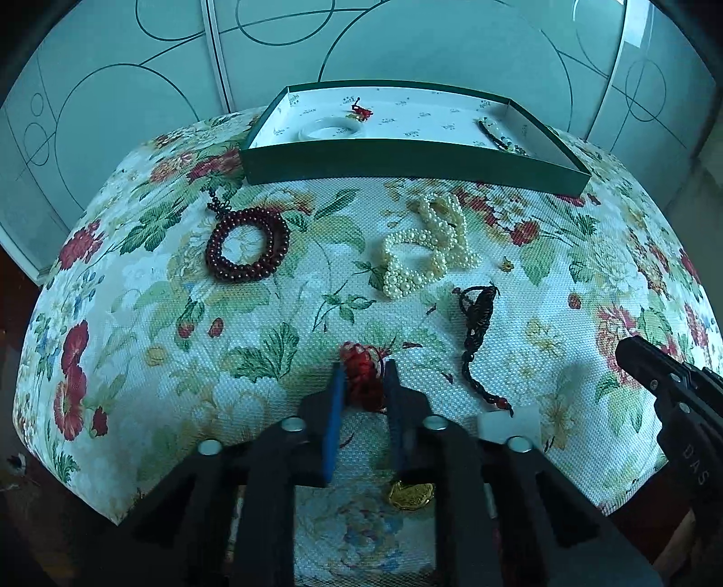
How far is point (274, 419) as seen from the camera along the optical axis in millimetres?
119

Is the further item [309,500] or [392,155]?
[392,155]

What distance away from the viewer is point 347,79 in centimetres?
34.2

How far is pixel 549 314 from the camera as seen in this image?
0.488 feet

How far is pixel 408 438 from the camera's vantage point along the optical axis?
0.075 m

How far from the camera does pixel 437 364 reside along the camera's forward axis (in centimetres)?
13.5

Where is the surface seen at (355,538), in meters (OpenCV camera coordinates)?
(-0.004, 0.105, 0.090)

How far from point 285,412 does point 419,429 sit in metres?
0.072

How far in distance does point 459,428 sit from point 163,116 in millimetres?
621

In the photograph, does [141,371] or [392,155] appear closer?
[141,371]

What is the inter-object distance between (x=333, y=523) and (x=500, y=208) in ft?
0.790

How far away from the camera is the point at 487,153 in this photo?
0.187 m

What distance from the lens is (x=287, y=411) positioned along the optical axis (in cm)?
12.2

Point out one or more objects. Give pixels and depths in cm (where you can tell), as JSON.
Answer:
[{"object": "dark red bead bracelet", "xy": [247, 249]}, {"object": "small red charm", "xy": [362, 111], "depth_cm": 28.6}, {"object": "red knot charm", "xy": [362, 377], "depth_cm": 12.2}, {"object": "dark beaded bracelet", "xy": [497, 136]}, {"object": "white square", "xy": [509, 427], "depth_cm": 11.1}, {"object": "white bangle", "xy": [332, 131]}]

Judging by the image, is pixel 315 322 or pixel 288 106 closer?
pixel 315 322

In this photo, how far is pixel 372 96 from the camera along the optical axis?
30.9 centimetres

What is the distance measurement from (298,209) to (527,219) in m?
0.185

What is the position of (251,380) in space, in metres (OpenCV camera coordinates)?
(-0.058, 0.040, 0.129)
